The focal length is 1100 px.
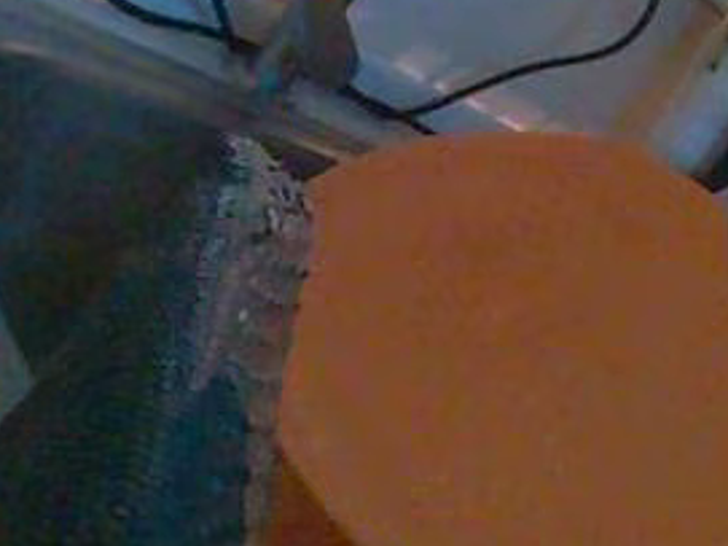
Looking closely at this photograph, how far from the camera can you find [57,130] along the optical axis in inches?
17.75

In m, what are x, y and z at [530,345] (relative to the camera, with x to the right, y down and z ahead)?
(0.056, 0.025, 0.372)

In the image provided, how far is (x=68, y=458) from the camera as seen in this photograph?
2.60 inches

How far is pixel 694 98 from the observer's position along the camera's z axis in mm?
749

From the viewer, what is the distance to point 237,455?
2.98 inches

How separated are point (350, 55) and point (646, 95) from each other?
39.0cm

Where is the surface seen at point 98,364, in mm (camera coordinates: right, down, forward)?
(-17, 6, 71)

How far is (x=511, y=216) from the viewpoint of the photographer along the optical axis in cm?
42.4

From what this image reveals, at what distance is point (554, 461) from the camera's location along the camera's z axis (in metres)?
0.331

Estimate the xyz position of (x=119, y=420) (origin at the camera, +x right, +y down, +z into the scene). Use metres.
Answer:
(-0.015, 0.009, 0.067)

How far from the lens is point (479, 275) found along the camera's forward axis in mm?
398

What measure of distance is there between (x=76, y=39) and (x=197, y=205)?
39.6 cm

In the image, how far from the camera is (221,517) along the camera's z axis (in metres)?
0.073

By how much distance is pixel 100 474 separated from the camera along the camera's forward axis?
0.212ft

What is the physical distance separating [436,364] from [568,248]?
85 mm

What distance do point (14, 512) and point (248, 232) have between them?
0.029 metres

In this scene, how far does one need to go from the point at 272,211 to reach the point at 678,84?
2.636ft
